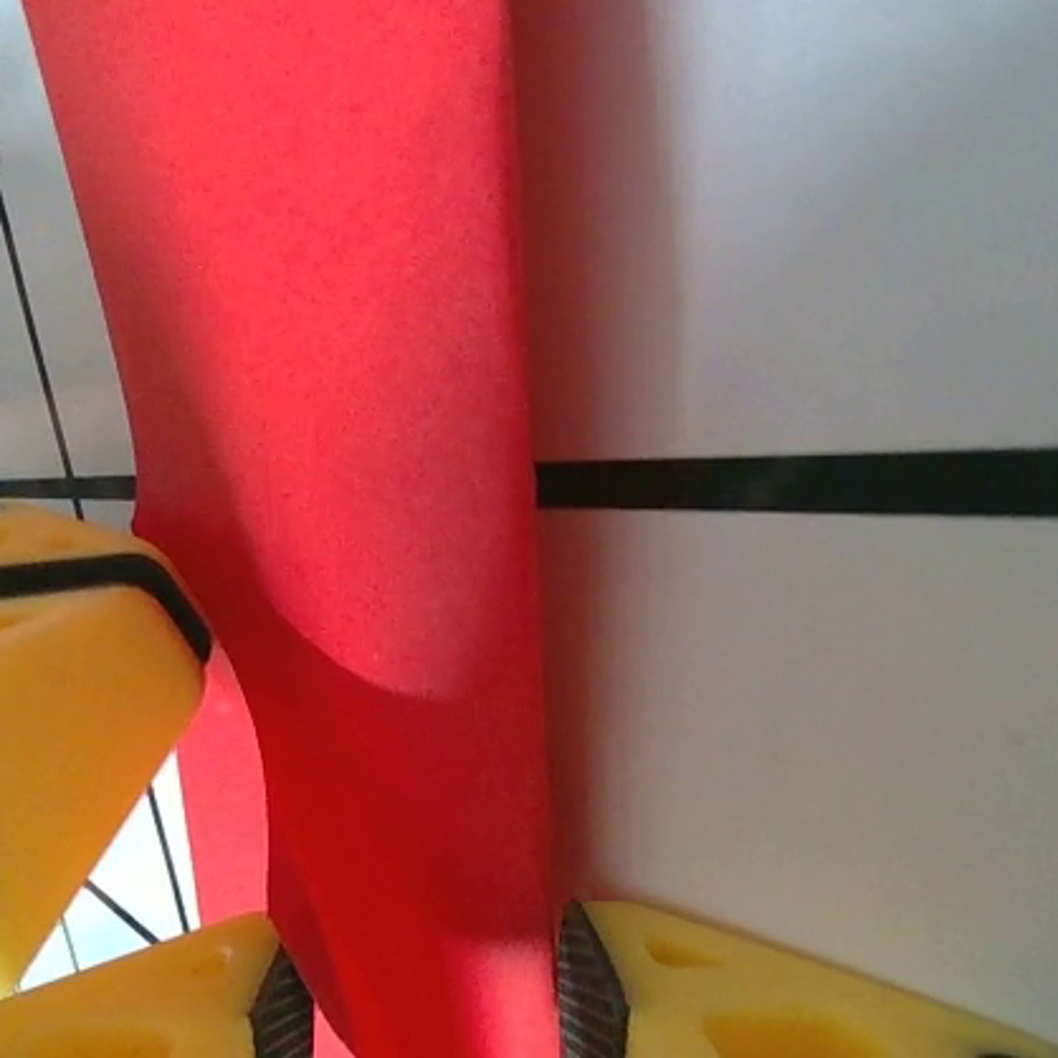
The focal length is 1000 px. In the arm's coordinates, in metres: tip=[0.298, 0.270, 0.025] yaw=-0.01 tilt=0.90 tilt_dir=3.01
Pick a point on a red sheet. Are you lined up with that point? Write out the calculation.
Red sheet: at (292, 140)
Where the gripper would land, going straight down: (504, 919)
Error right in the picture ~ -0.023 m
Error up in the picture ~ 0.071 m
Picture right, in the arm's axes = (cos(yaw), sin(yaw)) = (cos(-0.01), sin(-0.01)) = (1.000, -0.010)
Picture up, in the arm's axes = (-sin(yaw), cos(yaw)) = (0.010, 1.000)
Move = error right * picture right + error up * picture up = -0.023 * (1.000, -0.010) + 0.071 * (0.010, 1.000) = (-0.022, 0.071) m
New position = tip + move = (0.298, 0.270) + (-0.022, 0.071) = (0.276, 0.341) m
Length of the move = sqrt((-0.022)**2 + 0.071**2) = 0.074 m
Lined up (within 0.02 m)? 0.074 >= 0.02, so no
